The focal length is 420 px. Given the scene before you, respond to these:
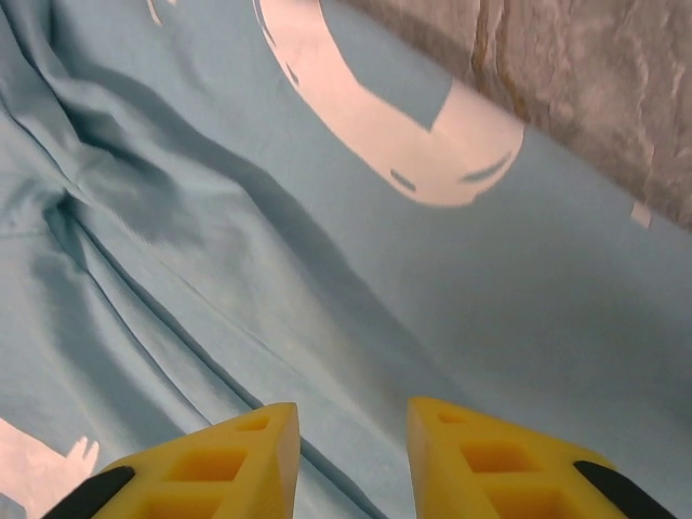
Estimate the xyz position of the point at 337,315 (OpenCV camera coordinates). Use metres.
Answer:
(-0.003, 0.017, 0.133)

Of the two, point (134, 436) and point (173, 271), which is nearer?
point (173, 271)

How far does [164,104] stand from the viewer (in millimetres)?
142

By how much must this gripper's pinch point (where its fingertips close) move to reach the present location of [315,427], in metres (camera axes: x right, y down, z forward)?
(-0.012, 0.020, 0.045)

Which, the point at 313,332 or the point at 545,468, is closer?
the point at 545,468

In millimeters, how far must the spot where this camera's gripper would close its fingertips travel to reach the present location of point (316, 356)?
44

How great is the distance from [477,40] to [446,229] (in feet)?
0.181

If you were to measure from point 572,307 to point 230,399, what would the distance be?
10.9 centimetres

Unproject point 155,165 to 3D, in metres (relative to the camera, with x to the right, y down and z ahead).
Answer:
(-0.063, -0.031, 0.137)

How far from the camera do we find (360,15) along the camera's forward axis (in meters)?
0.111

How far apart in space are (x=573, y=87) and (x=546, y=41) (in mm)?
15

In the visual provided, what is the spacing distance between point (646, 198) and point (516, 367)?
57 millimetres

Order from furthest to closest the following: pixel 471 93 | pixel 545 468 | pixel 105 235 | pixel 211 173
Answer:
pixel 105 235, pixel 211 173, pixel 471 93, pixel 545 468

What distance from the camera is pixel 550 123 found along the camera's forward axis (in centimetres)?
11.6

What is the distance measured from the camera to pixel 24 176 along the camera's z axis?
145 millimetres

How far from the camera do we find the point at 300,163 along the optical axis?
0.438 feet

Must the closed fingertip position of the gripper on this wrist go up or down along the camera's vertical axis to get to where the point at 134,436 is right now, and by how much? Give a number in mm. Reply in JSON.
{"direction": "down", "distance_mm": 31}

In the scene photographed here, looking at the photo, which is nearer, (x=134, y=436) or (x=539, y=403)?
(x=539, y=403)

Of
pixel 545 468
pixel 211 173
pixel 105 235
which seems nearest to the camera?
pixel 545 468

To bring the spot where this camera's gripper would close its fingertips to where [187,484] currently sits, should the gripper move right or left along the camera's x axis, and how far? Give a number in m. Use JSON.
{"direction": "left", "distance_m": 0.024}

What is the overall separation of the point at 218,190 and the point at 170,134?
2.8 cm

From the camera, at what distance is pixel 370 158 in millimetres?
119

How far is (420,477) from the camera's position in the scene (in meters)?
0.080

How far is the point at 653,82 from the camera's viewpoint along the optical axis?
109 mm

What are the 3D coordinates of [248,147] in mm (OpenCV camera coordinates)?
(-33, -37, 139)

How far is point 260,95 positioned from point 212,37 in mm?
26

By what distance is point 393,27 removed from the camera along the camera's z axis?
0.126 metres
